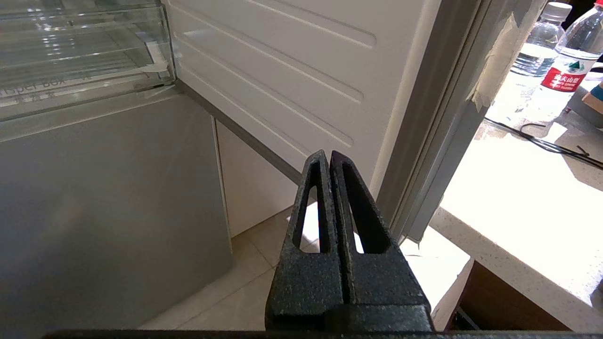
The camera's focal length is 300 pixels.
the camera and the surface at (x=476, y=150) more than 0.2 metres apart?
A) No B) Yes
B
Would the surface at (x=146, y=228) be farther from the viewpoint than the surface at (x=18, y=92)?
A) No B) Yes
B
Can you tell how far the surface at (x=61, y=135) is from the camera?
A) 5.443 metres B) 1.182 metres C) 2.537 metres D) 0.551 metres
D
Is it the surface at (x=578, y=284) or the surface at (x=564, y=202) that's farther from the camera?
A) the surface at (x=578, y=284) B) the surface at (x=564, y=202)
B
How far does the surface at (x=450, y=224) lie from the point of view of this shot?
A) 0.370 metres B) 0.229 metres C) 0.598 metres
A
